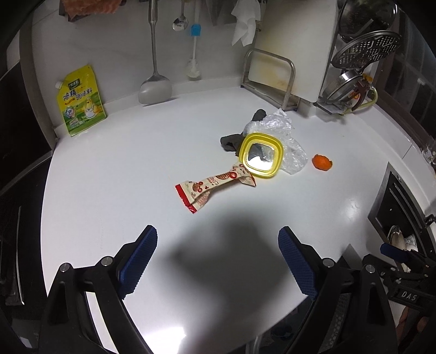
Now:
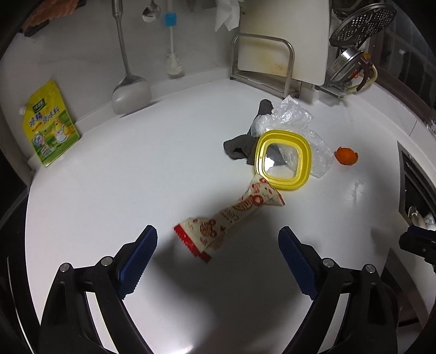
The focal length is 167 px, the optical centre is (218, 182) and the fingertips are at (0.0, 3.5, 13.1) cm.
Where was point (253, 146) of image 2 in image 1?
[241, 143]
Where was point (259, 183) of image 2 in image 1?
[237, 166]
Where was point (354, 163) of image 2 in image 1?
[328, 169]
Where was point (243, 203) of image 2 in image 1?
[223, 175]
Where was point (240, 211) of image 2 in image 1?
[220, 179]
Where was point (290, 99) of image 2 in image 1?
[280, 111]
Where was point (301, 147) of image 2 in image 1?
[277, 148]
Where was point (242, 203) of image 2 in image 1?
[223, 175]
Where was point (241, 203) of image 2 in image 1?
[222, 175]
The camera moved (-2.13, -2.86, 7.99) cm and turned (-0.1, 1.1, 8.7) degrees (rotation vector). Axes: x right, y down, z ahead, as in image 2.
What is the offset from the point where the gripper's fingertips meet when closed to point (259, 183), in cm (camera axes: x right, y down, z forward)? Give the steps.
Match in image 1: (237, 166)
Lens distortion: small
Without the rotation = (237, 166) rotated by (0.1, -1.1, -8.7) degrees = (231, 163)
Disparity in x = 231 − 259 = -28 px
Pixels from centre = 231 − 218 = 13 px
Depth = (focal length × move right − pixels from centre × move ahead) / disparity = (167 × (-2.13) − 13 × 7.99) / (-28) = (-355.71 − 103.87) / (-28) = -459.58 / (-28) = 16.4 cm
Right of the camera = (x − centre x) × depth / focal length = (259 − 218) × 16.4 / 167 = 4.0 cm
Down from the camera = (y − centre y) × depth / focal length = (183 − 182) × 16.4 / 167 = 0.1 cm
Offset = (right, down, depth) − fingertips = (4.0, 0.1, 16.4) − (0.0, 3.5, 13.1) = (4.0, -3.4, 3.3) cm
Between the fingers? no
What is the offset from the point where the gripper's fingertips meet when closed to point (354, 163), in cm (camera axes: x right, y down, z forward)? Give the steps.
Match in image 1: (328, 169)
Lens distortion: too large to triangulate
Estimated depth ≈ 22.4 cm
Right of the camera ≈ 24.4 cm
Down from the camera ≈ -3.3 cm
Offset = (right, down, depth) − fingertips = (24.4, -3.3, 22.4) − (0.0, 3.5, 13.1) = (24.4, -6.8, 9.3) cm
Between the fingers? no
